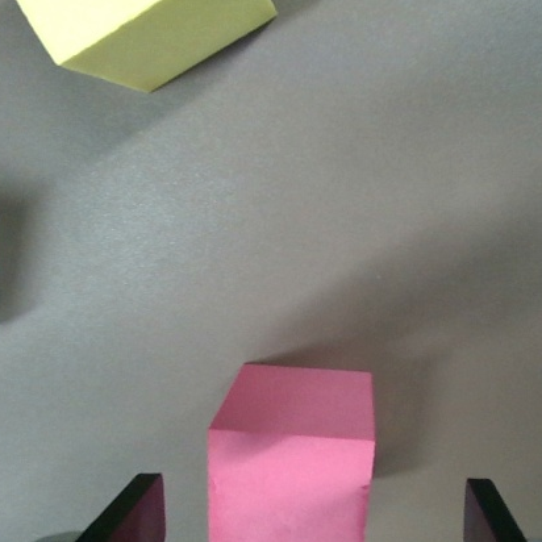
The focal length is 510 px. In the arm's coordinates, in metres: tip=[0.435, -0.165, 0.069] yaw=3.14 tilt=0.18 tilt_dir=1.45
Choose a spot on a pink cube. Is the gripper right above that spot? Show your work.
Pink cube: at (292, 430)
Going straight down, the gripper lands at: (319, 470)
Gap right in the picture ≈ -0.010 m
Gap up in the picture ≈ 0.014 m
Picture right, in the arm's axes = (cos(yaw), sin(yaw)) = (cos(3.14), sin(3.14)) = (-1.000, 0.002)
Picture up, in the arm's axes = (-sin(yaw), cos(yaw)) = (-0.002, -1.000)
Move = gap right × picture right + gap up × picture up = -0.010 × (-1.000, 0.002) + 0.014 × (-0.002, -1.000) = (0.010, -0.014) m
Goal = tip + move = (0.435, -0.165) + (0.010, -0.014) = (0.445, -0.179) m
Length of the move = √(0.010² + (-0.014)²) = 0.017 m
Lined up (within 0.02 m)? 0.017 < 0.02, so yes
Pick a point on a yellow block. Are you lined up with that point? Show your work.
Yellow block: at (134, 38)
Going straight down, the gripper lands at: (319, 470)
Gap right in the picture ≈ -0.050 m
Gap up in the picture ≈ 0.143 m
Picture right, in the arm's axes = (cos(yaw), sin(yaw)) = (cos(3.14), sin(3.14)) = (-1.000, 0.002)
Picture up, in the arm's axes = (-sin(yaw), cos(yaw)) = (-0.002, -1.000)
Move = gap right × picture right + gap up × picture up = -0.050 × (-1.000, 0.002) + 0.143 × (-0.002, -1.000) = (0.050, -0.143) m
Goal = tip + move = (0.435, -0.165) + (0.050, -0.143) = (0.485, -0.308) m
Length of the move = √(0.050² + (-0.143)²) = 0.151 m
Lined up (within 0.02 m)? 0.151 ≥ 0.02, so no
